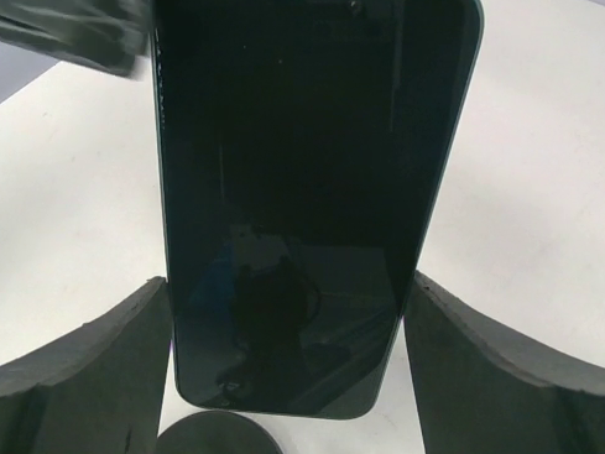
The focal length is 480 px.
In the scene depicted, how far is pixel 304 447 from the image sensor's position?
32.6cm

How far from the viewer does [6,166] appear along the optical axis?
53.6 centimetres

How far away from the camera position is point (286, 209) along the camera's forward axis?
12.7 cm

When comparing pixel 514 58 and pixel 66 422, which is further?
pixel 514 58

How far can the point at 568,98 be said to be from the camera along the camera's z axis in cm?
42.9

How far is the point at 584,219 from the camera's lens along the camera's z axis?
1.211ft

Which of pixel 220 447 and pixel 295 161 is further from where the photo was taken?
pixel 220 447

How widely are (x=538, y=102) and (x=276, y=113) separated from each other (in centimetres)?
39.7

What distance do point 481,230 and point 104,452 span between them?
0.343 metres

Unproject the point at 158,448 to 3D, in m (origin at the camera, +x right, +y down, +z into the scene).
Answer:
(-0.101, 0.155, 0.334)

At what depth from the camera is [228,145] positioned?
11.7cm

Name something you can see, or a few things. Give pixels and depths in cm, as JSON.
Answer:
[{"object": "phone", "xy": [293, 173], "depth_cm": 12.1}]

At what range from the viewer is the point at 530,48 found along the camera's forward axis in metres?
0.467

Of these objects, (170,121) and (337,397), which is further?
(337,397)

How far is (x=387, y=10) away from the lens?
0.328 feet

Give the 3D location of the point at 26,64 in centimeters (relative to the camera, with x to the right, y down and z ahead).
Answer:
(-38.6, -22.7, 66.4)

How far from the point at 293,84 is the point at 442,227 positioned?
30.5 centimetres
